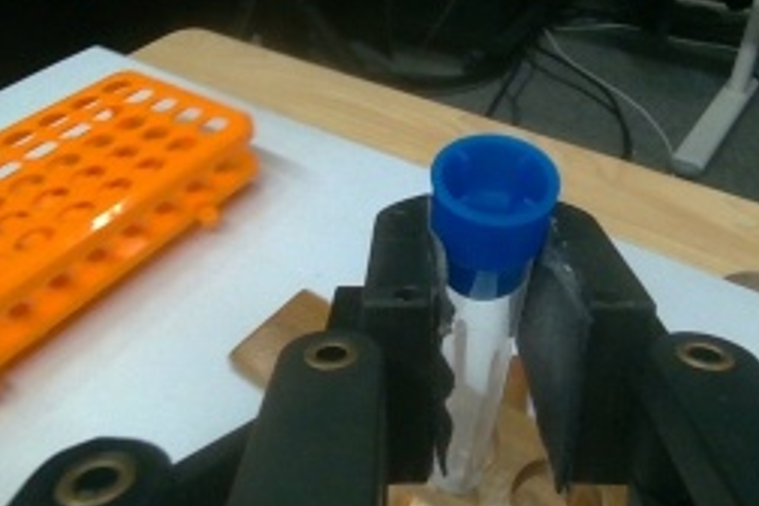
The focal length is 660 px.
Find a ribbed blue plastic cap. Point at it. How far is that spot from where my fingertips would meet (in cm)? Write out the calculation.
Where the fingertips would meet: at (466, 257), depth ≈ 11.2 cm
Ribbed blue plastic cap: at (498, 182), depth ≈ 7.9 cm
Ahead = object depth - fingertip depth = 7.9 - 11.2 = -3.3 cm
Right of the fingertips ≈ 0.1 cm
Down from the fingertips ≈ -1.1 cm
Total distance = √(ahead² + right² + down²) = √((-3.3)² + 0.1² + (-1.1)²) = 3.5 cm
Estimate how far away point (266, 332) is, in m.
0.210
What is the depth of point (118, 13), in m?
1.321
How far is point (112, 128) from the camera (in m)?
0.376
